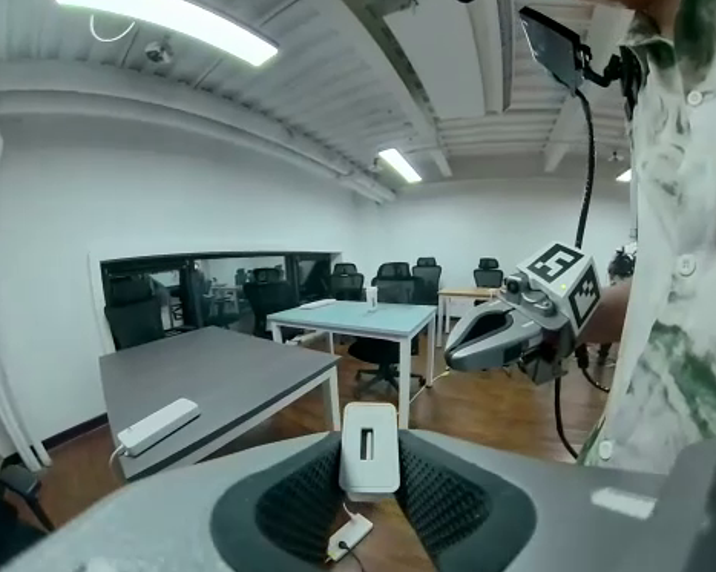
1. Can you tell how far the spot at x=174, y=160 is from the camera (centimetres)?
167.3cm
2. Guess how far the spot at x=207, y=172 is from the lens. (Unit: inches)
77.6in
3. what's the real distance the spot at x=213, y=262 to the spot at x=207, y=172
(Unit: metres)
0.914m
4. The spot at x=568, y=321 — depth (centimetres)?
18.0cm
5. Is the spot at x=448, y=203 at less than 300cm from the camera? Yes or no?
No
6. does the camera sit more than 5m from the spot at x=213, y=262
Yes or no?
No
